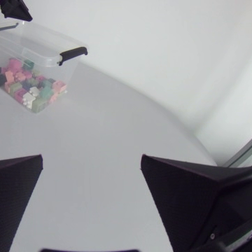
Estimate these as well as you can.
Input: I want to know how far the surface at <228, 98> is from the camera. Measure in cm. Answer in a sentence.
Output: Seen from the camera, the surface at <228, 98> lies at a depth of 67.5cm.
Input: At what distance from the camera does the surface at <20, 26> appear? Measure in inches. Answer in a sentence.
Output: The surface at <20, 26> is at a depth of 14.2in.
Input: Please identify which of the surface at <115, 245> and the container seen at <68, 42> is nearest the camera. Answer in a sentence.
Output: Between the surface at <115, 245> and the container seen at <68, 42>, the one more in the foreground is the surface at <115, 245>.
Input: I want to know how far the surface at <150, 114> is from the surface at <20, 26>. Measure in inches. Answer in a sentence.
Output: Taking depth into account, the surface at <150, 114> and the surface at <20, 26> are 23.3in apart.
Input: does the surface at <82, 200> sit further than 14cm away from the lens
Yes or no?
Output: yes
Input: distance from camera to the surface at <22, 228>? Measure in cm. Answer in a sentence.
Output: Seen from the camera, the surface at <22, 228> lies at a depth of 18.8cm.
